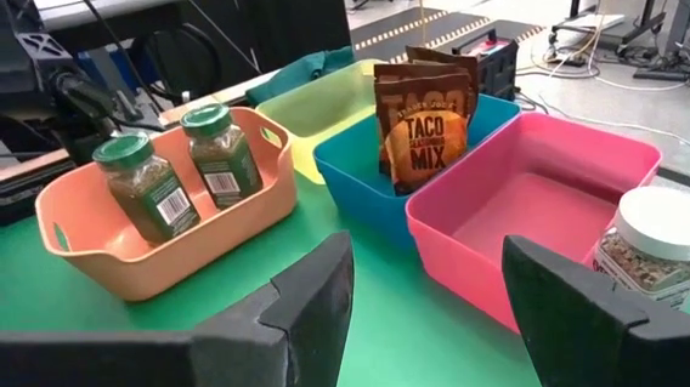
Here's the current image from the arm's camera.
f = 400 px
(1) To nest the white-lidded jar at (657, 242) onto the dark green jar at (220, 151), which horizontal direction must the white-lidded jar at (657, 242) move as the camera sees it: right or left?
Solution: left
(2) Which half of the frame is the worse place to drop a tool that must not touch the part of the orange tray at (90, 234), left or right?
Solution: left
